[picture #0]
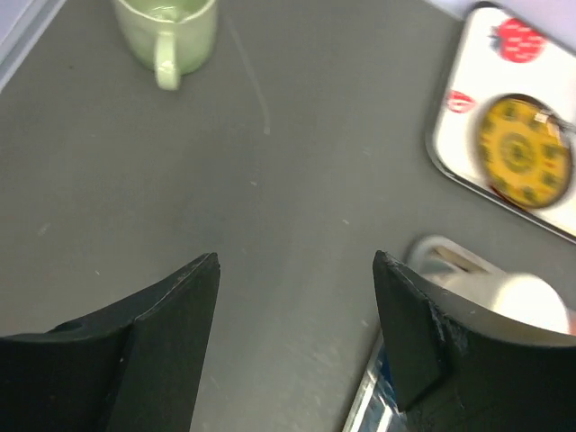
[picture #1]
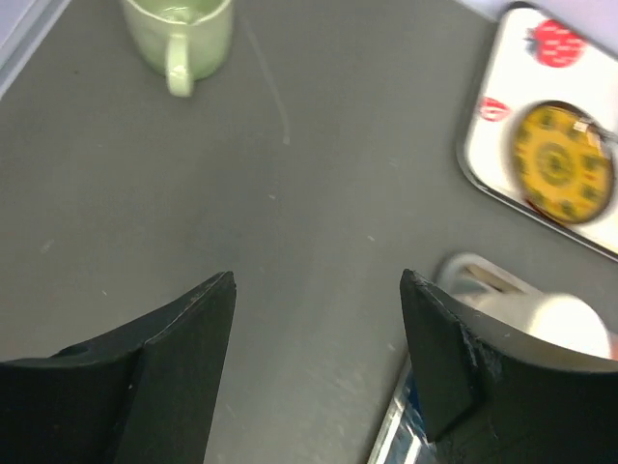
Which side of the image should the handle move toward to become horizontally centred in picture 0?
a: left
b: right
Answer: b
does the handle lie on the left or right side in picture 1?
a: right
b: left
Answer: b
